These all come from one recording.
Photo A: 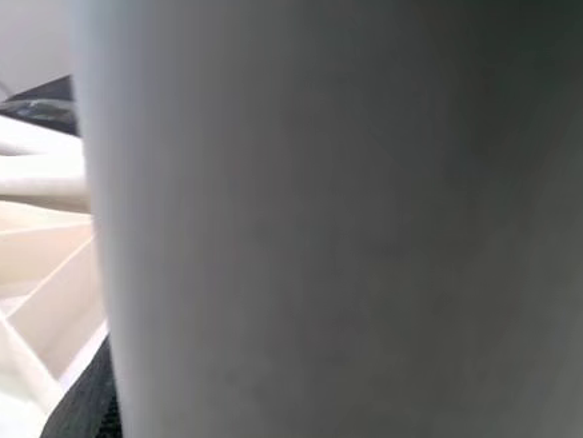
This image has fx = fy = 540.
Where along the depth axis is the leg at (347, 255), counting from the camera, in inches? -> 2.1 inches
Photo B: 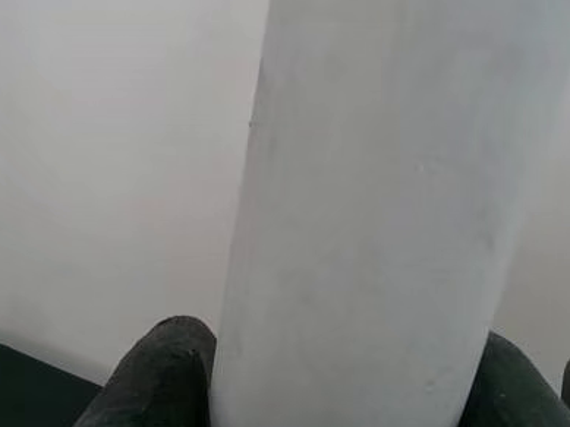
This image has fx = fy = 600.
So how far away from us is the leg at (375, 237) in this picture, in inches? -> 2.4 inches
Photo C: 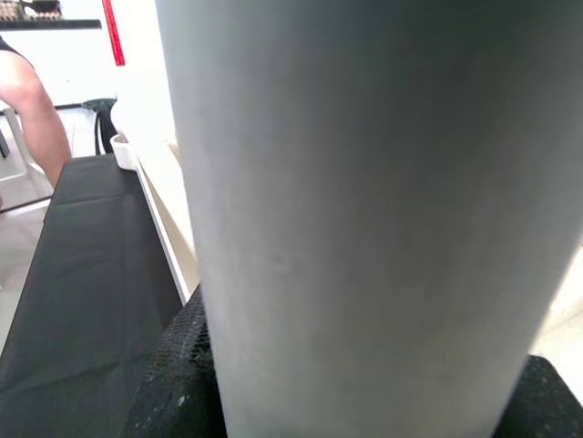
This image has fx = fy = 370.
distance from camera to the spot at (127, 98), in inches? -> 18.6 inches
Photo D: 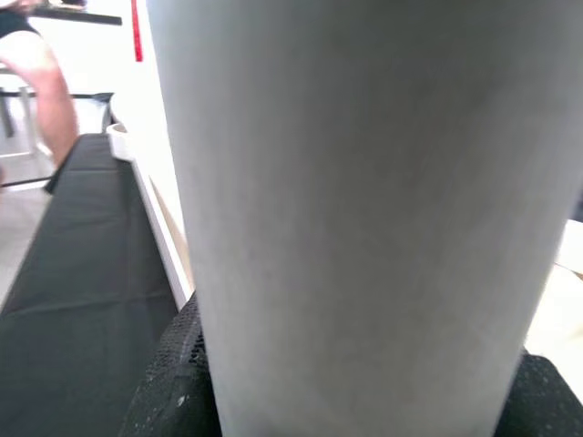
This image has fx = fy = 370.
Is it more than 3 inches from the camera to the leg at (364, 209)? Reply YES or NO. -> NO
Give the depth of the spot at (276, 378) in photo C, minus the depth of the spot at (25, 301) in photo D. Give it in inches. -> -6.7 inches
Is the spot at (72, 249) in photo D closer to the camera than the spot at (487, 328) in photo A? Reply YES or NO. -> NO
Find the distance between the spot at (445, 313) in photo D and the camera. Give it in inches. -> 1.7 inches
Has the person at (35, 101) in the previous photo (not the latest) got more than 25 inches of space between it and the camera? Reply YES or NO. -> YES
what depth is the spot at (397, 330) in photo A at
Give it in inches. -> 2.2 inches
